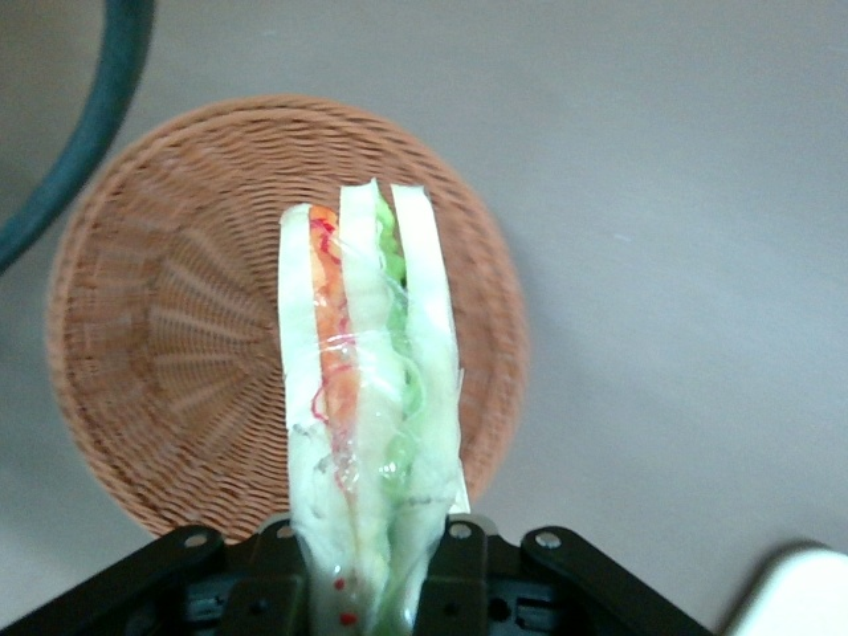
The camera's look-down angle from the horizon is 81°.
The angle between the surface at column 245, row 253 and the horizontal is 8°.
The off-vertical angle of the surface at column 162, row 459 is 34°.
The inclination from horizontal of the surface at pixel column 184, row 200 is 57°.
